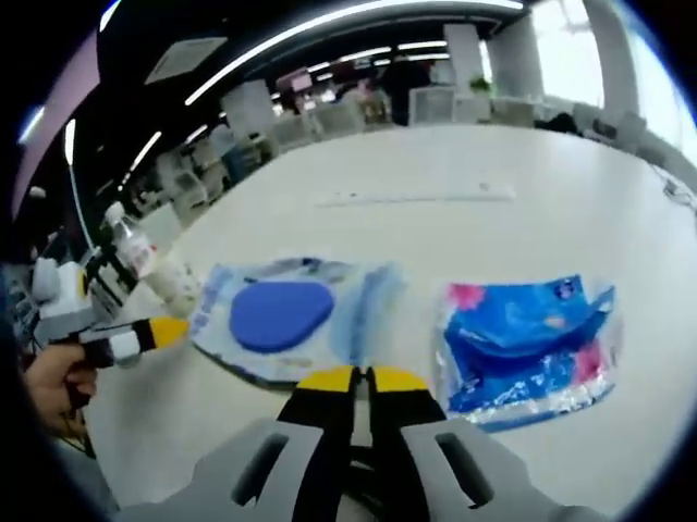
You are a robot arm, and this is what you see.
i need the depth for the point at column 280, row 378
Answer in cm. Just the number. 13.4
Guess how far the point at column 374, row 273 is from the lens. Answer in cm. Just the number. 19.2
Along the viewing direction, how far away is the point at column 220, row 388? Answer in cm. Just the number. 15.1
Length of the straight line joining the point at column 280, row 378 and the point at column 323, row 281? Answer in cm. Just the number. 9.6
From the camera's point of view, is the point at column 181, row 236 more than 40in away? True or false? false
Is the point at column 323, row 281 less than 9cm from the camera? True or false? false
